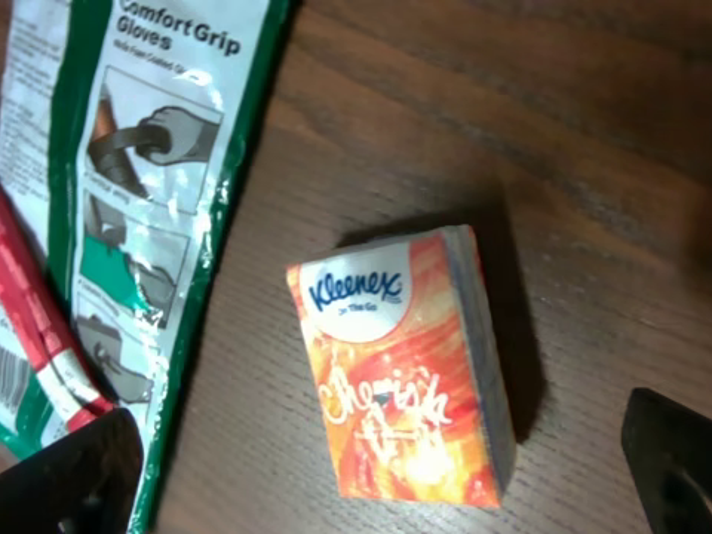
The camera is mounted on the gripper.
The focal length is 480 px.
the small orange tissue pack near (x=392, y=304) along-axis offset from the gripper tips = 38 mm.
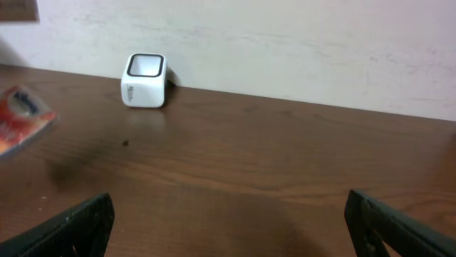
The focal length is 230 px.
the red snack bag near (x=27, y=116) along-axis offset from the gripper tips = 136 mm.
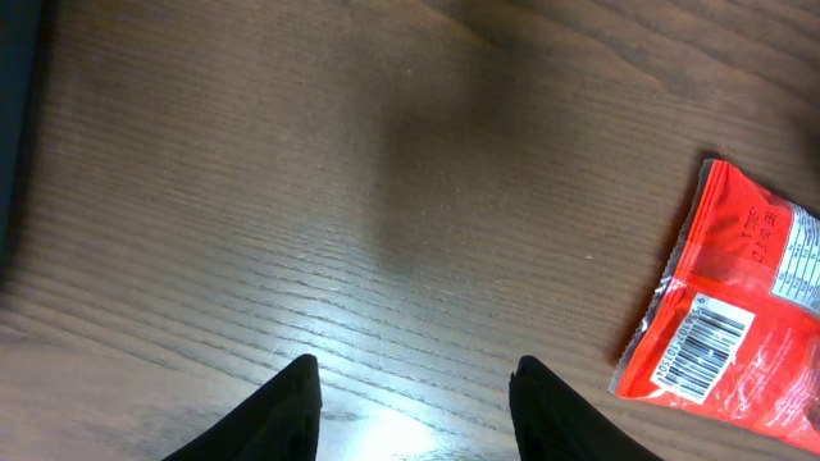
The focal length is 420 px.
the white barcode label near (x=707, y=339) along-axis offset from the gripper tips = 67 mm.
